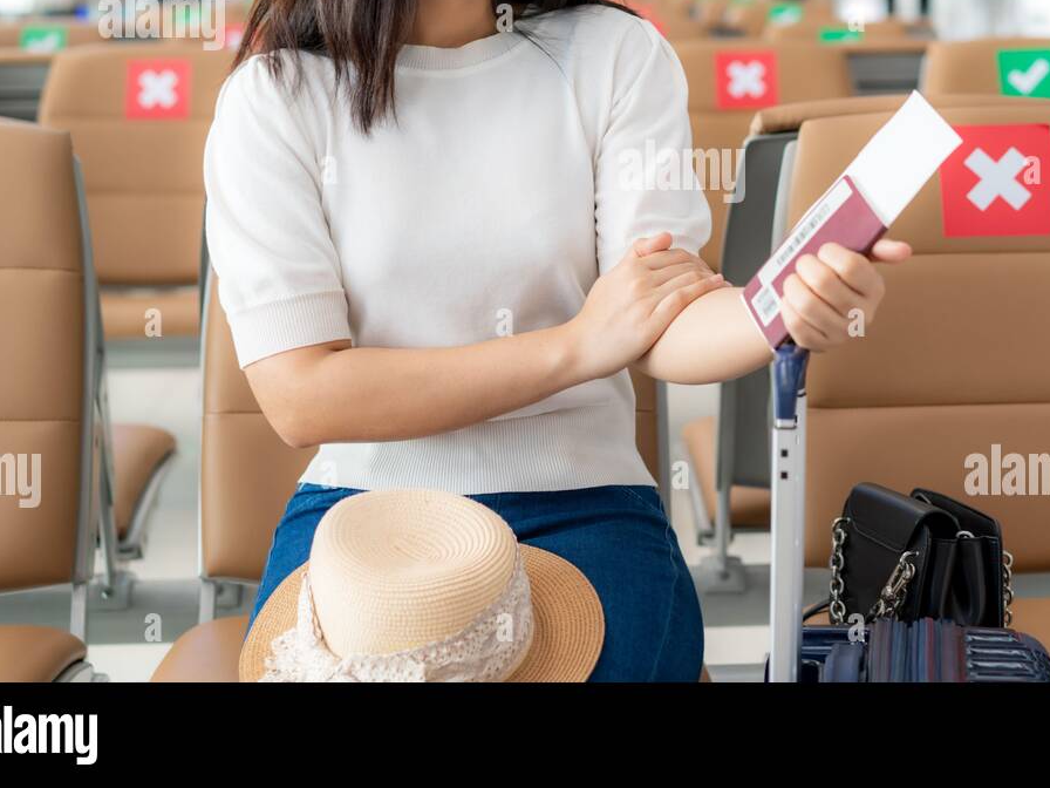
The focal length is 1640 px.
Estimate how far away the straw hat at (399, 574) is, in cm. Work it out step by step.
Edges: (252, 619), (604, 617)
True span ~ 30.6 cm
Apparent span = sqrt((604 - 252)**2 + (619 - 617)**2) = 352 px
Depth = focal length * true span / apparent span = 1640 * 30.6 / 352 = 142.6 cm
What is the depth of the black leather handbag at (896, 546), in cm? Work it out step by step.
Edges: (804, 615), (1010, 615)
True span ~ 21.1 cm
Apparent span = 1010 - 804 = 206 px
Depth = focal length * true span / apparent span = 1640 * 21.1 / 206 = 168.0 cm
